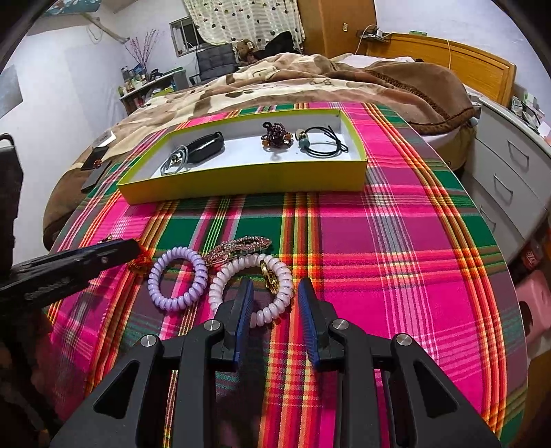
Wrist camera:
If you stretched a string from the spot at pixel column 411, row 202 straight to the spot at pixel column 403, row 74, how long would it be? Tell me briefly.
Close to 848 millimetres.
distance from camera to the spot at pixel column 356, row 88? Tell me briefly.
703 millimetres from the camera.
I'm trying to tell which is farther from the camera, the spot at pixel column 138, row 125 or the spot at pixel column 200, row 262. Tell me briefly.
The spot at pixel column 138, row 125 lies farther out.
